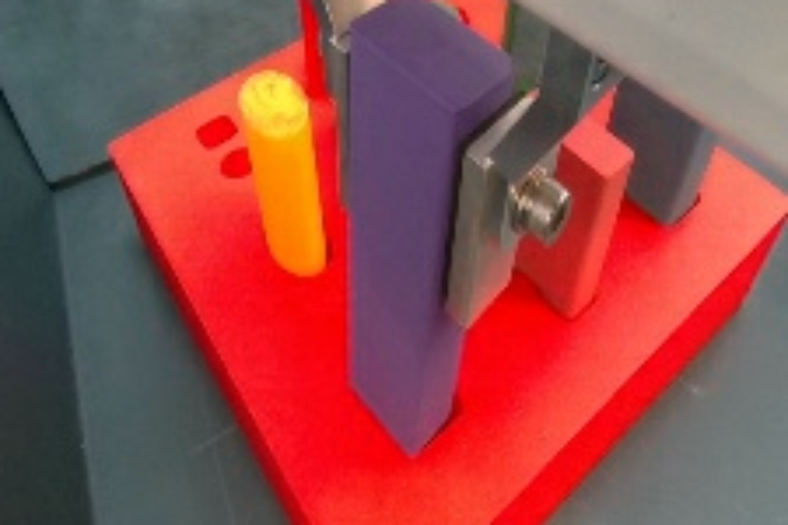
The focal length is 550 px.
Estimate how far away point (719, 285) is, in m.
0.219
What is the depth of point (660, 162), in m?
0.222
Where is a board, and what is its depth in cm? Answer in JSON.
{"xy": [544, 474], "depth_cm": 18.7}
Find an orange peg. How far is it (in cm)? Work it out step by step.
Pixel: (281, 176)
Edge pixels: (253, 180), (318, 167)
Span in pixels = √((318 − 253)² + (180 − 167)²) = 66 px
Physical span ≈ 2.4 cm
Depth = focal length × physical span / span in pixels = 550 × 2.4 / 66 = 20.0 cm
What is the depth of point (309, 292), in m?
0.222
